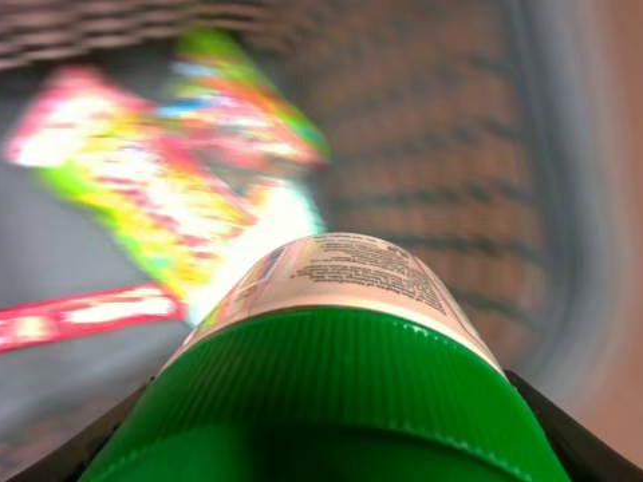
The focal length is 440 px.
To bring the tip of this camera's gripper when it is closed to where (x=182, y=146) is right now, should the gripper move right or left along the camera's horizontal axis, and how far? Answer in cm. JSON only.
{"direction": "left", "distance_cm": 10.6}

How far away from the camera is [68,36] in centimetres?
28.4

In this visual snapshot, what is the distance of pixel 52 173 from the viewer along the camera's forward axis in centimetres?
29.9

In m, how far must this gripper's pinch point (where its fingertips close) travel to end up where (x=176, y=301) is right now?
0.284

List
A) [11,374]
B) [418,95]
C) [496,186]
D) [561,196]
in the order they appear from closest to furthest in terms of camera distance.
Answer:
[561,196] → [496,186] → [418,95] → [11,374]

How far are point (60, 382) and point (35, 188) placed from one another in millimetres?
144

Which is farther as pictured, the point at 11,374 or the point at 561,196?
the point at 11,374

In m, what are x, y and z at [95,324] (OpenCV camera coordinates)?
(-0.169, 0.063, 0.332)

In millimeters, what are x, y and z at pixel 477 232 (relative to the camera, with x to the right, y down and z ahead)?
(95, -5, 260)

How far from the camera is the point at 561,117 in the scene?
0.202 m

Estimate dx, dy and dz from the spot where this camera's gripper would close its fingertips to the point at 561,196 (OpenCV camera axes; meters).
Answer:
(0.119, -0.057, 0.120)

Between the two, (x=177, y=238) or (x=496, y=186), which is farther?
(x=177, y=238)

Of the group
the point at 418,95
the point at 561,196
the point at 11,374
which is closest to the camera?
the point at 561,196

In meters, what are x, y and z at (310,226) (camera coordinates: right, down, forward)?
(-0.010, -0.012, 0.383)

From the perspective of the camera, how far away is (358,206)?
13.92 inches

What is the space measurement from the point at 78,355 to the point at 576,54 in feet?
1.223

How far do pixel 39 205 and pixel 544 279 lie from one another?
0.337 meters

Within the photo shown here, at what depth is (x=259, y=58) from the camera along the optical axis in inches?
14.19

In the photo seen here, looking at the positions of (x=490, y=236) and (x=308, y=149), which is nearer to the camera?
(x=490, y=236)

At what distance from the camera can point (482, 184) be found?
24.8 centimetres

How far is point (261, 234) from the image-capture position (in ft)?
1.171

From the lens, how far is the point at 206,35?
334 millimetres

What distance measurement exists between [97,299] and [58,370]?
5.8 centimetres

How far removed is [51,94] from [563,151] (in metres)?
0.317

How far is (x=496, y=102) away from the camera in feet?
0.736

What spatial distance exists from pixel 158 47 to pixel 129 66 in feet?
0.087

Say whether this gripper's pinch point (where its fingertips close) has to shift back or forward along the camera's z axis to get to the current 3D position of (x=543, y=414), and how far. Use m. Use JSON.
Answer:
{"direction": "back", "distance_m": 0.024}
